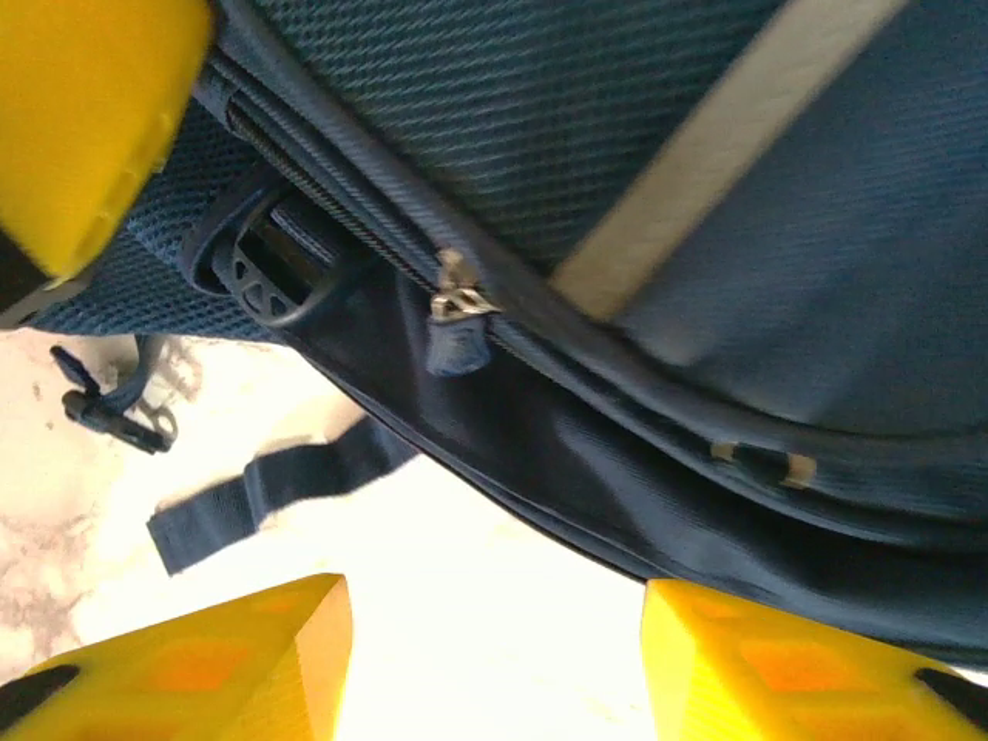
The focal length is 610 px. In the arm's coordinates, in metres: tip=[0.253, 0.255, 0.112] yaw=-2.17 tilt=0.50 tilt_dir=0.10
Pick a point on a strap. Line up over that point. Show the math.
Strap: pixel (227, 510)
Going straight down, the gripper lands at: (605, 477)
Error right in the picture ≈ -0.142 m
Error up in the picture ≈ -0.023 m
Picture right, in the arm's axes = (cos(yaw), sin(yaw)) = (cos(-2.17), sin(-2.17)) = (-0.564, -0.826)
Picture up, in the arm's axes = (-sin(yaw), cos(yaw)) = (0.826, -0.564)
Move = error right × picture right + error up × picture up = -0.142 × (-0.564, -0.826) + (-0.023) × (0.826, -0.564) = (0.061, 0.130) m
New position = tip + move = (0.253, 0.255) + (0.061, 0.130) = (0.314, 0.385) m
Length of the move = √(0.061² + 0.130²) = 0.144 m
Lined up before moving (within 0.02 m)? 0.144 ≥ 0.02, so no
